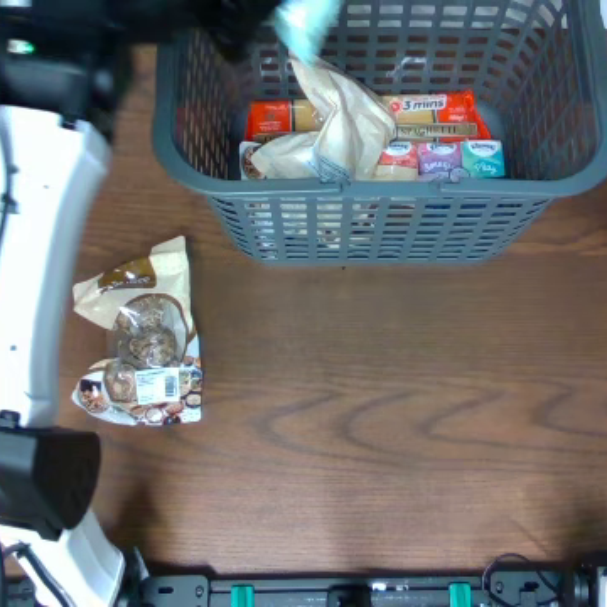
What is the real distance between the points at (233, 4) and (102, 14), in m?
0.094
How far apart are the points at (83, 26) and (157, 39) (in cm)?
6.5
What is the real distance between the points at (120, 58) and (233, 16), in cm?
9.7
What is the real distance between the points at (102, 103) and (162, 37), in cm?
10.0
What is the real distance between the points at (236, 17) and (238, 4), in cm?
1.1
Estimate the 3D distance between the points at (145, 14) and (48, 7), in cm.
6.5
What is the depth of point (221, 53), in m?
0.567
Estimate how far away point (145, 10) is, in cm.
50.9
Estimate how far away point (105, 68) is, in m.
0.453
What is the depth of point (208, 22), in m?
0.545
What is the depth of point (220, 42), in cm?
56.3
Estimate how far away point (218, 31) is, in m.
0.557
